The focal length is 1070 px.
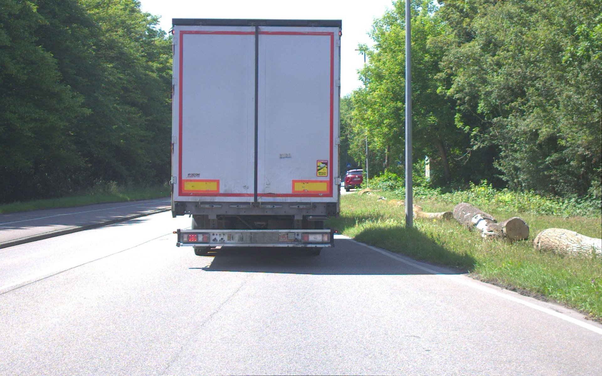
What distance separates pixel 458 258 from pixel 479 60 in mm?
25112

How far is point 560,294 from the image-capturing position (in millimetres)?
12340

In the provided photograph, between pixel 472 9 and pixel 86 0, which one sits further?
pixel 86 0

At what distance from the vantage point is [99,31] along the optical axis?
57.2 m

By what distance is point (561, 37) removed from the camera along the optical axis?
29.0 metres

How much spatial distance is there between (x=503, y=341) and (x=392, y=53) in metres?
46.0

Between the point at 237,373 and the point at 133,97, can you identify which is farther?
the point at 133,97

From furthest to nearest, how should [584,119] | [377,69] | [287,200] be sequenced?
[377,69] → [584,119] → [287,200]

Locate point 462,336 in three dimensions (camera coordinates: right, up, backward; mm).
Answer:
(1495, -1386, -9812)

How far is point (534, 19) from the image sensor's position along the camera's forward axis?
36.1m

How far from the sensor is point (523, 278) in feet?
45.3

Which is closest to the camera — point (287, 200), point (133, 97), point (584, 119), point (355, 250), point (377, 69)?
point (287, 200)

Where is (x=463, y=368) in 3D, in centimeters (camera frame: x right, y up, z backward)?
(126, -140, -822)

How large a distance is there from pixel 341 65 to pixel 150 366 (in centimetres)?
826

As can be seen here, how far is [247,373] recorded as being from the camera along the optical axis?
8.02 meters

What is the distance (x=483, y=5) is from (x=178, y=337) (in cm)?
3500

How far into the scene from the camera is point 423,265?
17.3m

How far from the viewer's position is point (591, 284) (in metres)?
11.7

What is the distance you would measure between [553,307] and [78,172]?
55.3 m

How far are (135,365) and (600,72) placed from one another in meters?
20.9

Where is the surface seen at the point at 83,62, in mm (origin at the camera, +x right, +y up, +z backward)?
(-11554, 6520, -57714)

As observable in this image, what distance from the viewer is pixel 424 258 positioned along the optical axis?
18.4 metres

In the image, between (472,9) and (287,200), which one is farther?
(472,9)
